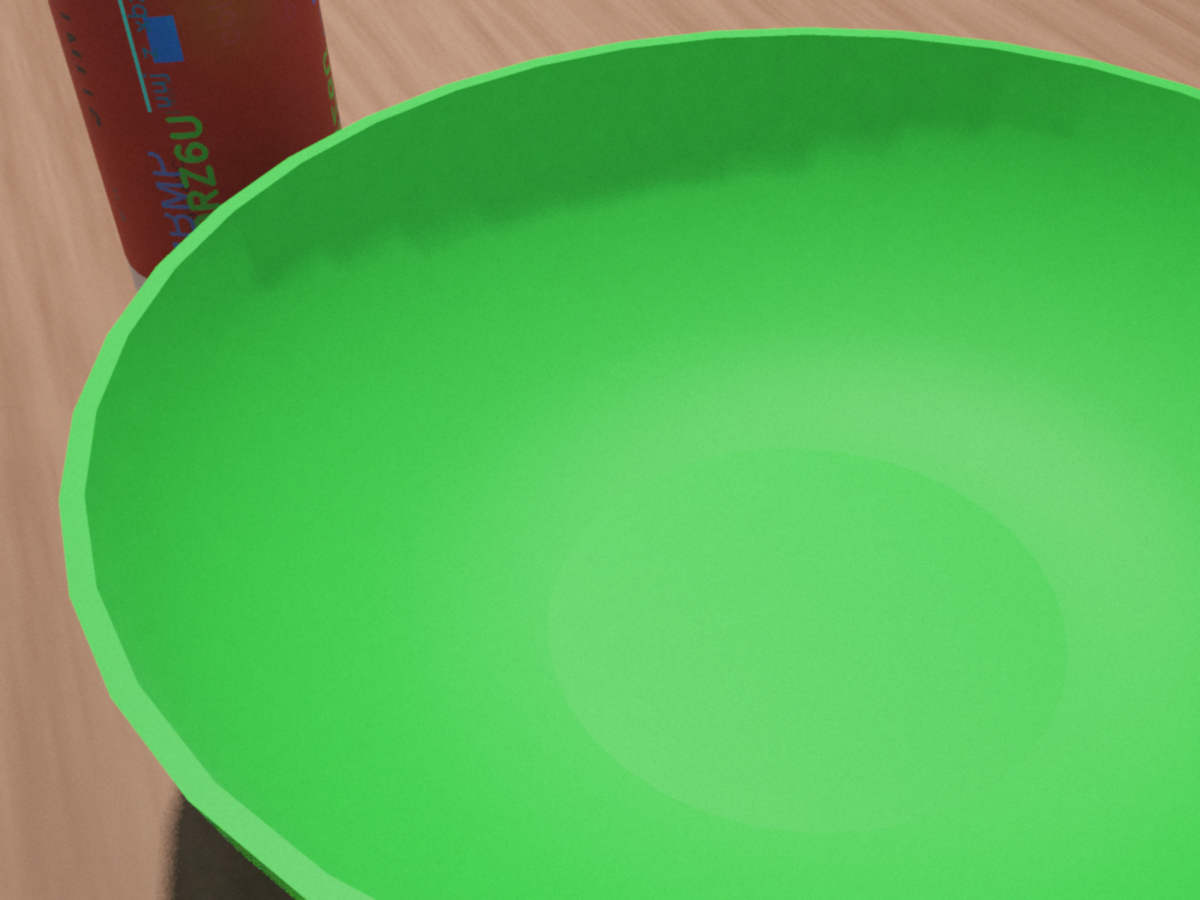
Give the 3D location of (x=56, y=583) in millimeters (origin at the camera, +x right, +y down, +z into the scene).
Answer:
(-91, 22, 241)

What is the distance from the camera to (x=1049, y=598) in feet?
0.73

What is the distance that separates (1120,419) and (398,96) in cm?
20.8

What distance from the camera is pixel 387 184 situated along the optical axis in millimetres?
247

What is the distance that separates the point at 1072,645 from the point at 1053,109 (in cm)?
9.7

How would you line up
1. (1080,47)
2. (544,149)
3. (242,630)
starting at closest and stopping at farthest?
(242,630) < (544,149) < (1080,47)

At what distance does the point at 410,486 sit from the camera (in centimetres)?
23.6

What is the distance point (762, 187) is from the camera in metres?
0.27

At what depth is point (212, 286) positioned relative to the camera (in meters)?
0.22

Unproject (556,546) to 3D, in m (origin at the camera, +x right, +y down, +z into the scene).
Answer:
(-0.007, 0.016, 0.236)

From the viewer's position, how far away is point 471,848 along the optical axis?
0.599ft

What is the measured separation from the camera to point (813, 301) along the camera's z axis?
10.52 inches

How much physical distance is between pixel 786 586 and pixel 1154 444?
6.6 cm

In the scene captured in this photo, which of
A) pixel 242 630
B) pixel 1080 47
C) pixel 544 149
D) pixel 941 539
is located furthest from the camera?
pixel 1080 47

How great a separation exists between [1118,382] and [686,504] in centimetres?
7.6

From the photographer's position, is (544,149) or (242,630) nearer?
(242,630)

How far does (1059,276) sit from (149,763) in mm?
172

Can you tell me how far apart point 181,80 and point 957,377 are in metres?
0.15

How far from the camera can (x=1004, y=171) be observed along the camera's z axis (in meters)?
0.26

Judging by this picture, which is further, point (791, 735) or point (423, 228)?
point (423, 228)

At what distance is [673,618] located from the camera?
22.4 centimetres

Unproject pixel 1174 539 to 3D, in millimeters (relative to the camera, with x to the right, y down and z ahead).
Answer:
(90, 14, 225)

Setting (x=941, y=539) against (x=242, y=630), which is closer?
(x=242, y=630)
